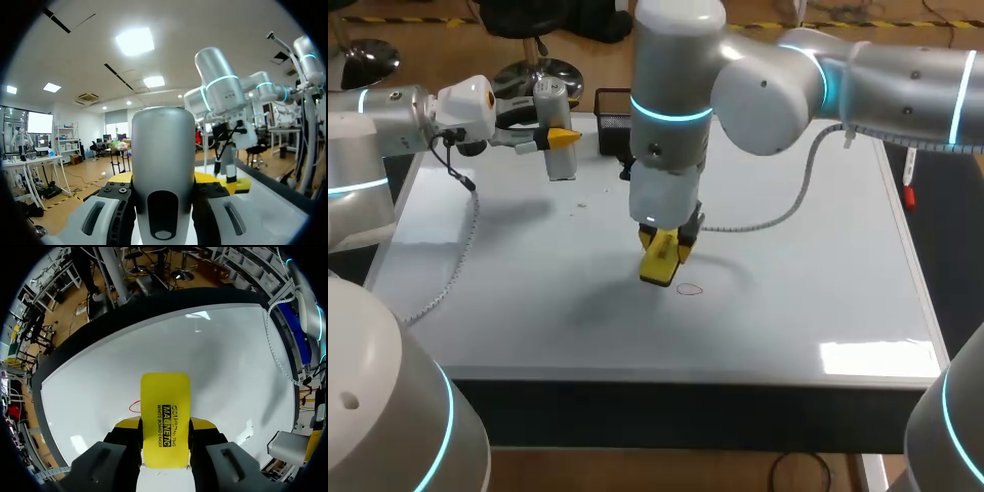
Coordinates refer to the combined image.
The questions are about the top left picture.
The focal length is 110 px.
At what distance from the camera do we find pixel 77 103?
343.4 centimetres

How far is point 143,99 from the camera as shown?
4.583 meters

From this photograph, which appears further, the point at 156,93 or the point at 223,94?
the point at 156,93

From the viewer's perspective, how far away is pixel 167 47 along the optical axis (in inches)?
69.01

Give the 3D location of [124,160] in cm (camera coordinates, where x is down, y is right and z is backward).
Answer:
(126.8, -152.3, -372.4)

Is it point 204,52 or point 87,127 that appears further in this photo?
point 87,127

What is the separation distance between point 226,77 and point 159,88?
3854 mm

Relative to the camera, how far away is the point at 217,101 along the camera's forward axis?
0.228 m

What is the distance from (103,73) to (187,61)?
2171mm

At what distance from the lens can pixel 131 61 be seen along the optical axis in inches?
80.30

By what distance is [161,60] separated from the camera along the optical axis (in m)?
2.185

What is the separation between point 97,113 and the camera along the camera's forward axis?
5011 mm

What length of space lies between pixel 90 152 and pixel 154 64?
15.860 ft

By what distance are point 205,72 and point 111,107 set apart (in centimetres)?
538.9

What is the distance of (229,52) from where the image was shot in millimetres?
1726

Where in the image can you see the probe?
[163, 158]

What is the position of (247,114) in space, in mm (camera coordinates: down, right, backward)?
(-527, 3867, -4029)

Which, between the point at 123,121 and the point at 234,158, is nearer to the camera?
the point at 234,158
